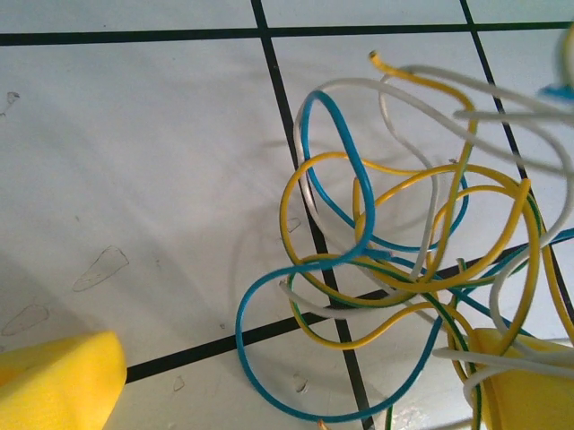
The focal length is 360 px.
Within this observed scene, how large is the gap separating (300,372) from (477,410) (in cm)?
4.8

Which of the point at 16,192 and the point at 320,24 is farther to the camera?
the point at 320,24

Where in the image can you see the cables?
(395,260)

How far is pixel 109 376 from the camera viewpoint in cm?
9.0

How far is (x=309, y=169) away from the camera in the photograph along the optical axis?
11.9 cm

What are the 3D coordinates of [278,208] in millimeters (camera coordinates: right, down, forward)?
(-2, -3, 115)

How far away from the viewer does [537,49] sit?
16.9 cm

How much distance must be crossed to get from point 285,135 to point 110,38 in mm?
63

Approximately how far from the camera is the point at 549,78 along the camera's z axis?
0.550 feet

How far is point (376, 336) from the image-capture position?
0.374 feet

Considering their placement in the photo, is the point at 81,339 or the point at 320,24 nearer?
the point at 81,339

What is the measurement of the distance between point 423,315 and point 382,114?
2.97 inches

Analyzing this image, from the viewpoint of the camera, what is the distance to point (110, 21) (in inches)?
4.37

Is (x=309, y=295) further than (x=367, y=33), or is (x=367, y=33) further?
(x=367, y=33)

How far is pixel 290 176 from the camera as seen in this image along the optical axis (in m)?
0.119

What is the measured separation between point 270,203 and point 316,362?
0.169 feet

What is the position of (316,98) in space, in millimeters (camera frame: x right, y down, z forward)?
(11, -42, 125)

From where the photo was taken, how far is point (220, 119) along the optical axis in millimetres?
115
